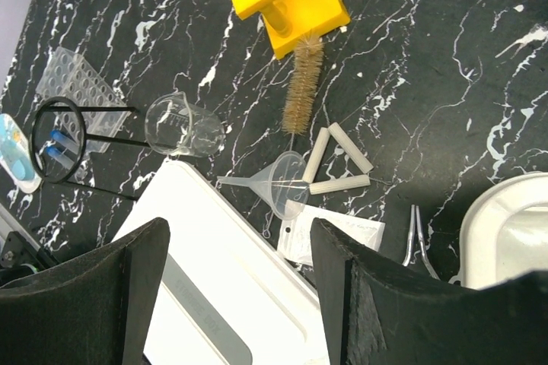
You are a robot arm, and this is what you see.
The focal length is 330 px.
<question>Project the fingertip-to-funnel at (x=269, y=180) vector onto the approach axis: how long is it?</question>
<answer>The forward offset of the funnel at (x=269, y=180) from the gripper's fingertips along the gripper's pointing direction is 0.113 m.</answer>
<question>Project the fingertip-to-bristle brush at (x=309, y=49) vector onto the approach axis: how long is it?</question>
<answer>The forward offset of the bristle brush at (x=309, y=49) from the gripper's fingertips along the gripper's pointing direction is 0.211 m.</answer>
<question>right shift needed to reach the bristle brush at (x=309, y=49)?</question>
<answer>Yes</answer>
